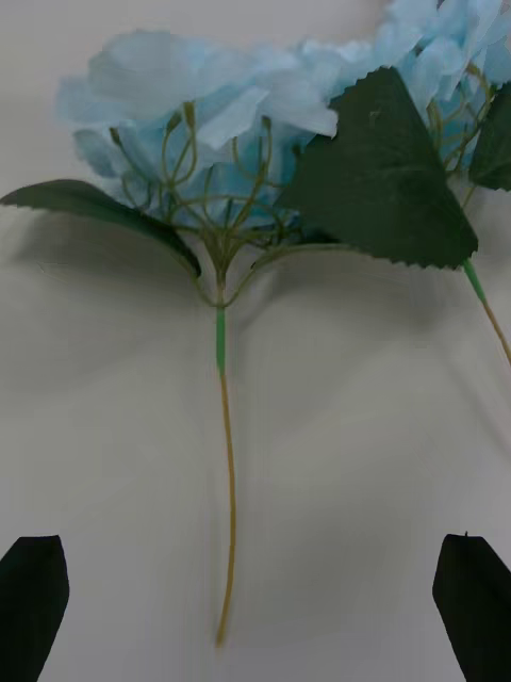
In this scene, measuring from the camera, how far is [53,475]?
204mm

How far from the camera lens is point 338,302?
251 mm

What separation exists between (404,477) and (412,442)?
2.1cm

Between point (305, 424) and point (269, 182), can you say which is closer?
point (269, 182)

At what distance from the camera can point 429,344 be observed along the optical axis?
0.26m

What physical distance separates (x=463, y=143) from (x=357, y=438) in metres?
0.17

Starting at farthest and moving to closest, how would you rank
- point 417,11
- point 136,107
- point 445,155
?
point 445,155, point 417,11, point 136,107

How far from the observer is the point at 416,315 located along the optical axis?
26.3cm

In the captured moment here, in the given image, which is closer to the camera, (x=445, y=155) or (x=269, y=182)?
(x=269, y=182)

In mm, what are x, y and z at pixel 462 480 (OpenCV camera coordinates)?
(129, 86, 255)

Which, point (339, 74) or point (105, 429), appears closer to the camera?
point (339, 74)

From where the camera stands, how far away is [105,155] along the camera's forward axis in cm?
19.6

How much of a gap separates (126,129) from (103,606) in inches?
8.68

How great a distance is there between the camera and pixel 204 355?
22.8cm

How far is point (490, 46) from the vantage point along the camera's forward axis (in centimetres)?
20.3

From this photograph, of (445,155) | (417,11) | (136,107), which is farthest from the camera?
(445,155)

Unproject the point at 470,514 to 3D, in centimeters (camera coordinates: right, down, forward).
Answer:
(13.3, 10.6, 25.3)

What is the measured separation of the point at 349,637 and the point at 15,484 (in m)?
0.19

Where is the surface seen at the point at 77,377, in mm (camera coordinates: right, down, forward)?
(-89, 19, 212)

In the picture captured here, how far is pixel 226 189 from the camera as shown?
0.635 ft

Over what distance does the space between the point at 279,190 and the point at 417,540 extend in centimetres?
21.2

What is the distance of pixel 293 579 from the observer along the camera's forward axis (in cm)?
22.4

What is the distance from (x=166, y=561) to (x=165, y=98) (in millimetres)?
211
